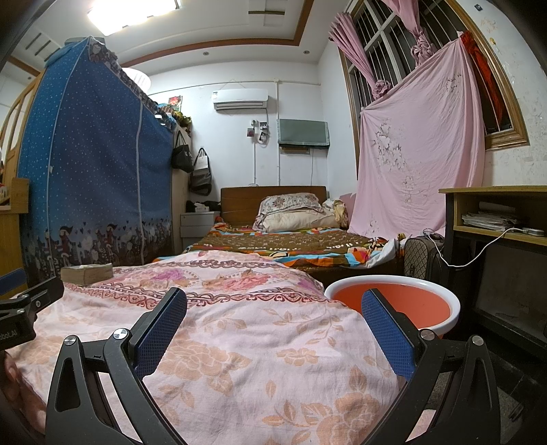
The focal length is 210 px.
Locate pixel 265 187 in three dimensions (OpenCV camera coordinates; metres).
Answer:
(-0.078, -0.540, 2.754)

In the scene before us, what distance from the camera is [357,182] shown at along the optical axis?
2.01 m

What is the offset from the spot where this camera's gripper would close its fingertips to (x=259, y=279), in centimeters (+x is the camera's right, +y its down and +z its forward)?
(-2.0, 5.1, 22.8)

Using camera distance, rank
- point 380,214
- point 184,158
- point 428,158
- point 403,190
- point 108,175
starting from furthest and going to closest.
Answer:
point 184,158 → point 380,214 → point 403,190 → point 428,158 → point 108,175

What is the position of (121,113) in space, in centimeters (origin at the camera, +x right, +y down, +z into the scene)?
(-95.9, -73.2, 94.2)

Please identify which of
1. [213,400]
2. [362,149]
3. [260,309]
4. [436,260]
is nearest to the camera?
[213,400]

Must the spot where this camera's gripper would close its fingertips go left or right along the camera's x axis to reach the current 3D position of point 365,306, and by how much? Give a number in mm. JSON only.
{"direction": "right", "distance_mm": 52}

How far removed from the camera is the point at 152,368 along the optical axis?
0.06m

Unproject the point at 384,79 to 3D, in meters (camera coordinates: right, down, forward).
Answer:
(0.984, -1.293, 1.291)

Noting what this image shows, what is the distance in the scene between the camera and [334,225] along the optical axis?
2.28m

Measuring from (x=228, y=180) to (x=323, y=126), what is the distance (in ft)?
5.16

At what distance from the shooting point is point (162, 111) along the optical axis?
1589mm

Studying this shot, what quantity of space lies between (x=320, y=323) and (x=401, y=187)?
1.48 meters

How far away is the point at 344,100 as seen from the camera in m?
2.08

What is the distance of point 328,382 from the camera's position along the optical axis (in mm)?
122

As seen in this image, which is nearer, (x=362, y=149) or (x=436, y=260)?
(x=436, y=260)

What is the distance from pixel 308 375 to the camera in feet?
0.43

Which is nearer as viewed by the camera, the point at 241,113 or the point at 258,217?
the point at 258,217

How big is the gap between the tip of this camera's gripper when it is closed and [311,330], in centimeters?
10.0

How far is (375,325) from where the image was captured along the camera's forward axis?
0.09 metres

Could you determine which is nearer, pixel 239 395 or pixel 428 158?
pixel 239 395

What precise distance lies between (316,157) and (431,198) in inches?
81.25

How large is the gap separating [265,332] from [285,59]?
377.8 cm

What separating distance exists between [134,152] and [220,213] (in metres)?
1.58

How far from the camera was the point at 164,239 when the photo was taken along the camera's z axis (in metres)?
1.73

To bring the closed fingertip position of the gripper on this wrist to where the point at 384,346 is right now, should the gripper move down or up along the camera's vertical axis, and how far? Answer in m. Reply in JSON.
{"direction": "down", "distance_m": 0.019}

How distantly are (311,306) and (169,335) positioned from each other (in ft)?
0.59
